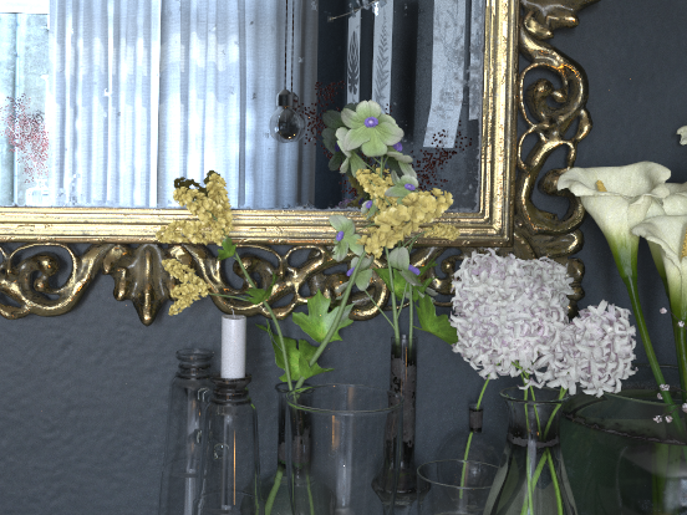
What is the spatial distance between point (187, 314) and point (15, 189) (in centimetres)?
25

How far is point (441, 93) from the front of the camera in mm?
1308

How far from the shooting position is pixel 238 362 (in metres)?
1.14

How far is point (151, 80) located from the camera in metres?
1.25

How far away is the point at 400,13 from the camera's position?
1289 millimetres

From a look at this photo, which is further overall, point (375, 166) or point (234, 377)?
point (375, 166)

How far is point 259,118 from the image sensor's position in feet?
4.19

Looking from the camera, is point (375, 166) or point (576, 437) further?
point (375, 166)

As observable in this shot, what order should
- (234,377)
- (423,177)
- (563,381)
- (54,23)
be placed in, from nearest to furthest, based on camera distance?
(563,381) < (234,377) < (54,23) < (423,177)

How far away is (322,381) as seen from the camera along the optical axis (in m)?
1.35

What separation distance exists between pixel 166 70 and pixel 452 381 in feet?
1.68

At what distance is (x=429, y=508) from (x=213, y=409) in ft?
0.81

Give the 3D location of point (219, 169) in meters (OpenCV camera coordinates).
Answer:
(-0.14, -0.10, 1.28)

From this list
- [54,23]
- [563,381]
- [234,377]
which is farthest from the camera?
[54,23]

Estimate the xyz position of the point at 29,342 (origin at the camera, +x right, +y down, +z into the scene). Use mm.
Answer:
(-369, 100, 1286)

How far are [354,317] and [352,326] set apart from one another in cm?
4

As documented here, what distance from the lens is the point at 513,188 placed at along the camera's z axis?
1.32 meters

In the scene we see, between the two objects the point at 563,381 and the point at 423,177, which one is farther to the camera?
the point at 423,177

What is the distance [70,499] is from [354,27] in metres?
0.65

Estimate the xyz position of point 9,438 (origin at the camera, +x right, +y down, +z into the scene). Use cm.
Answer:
(-39, 21, 129)

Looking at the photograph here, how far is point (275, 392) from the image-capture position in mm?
1339

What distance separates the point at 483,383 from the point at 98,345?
469mm

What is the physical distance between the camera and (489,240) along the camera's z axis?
1.32 m
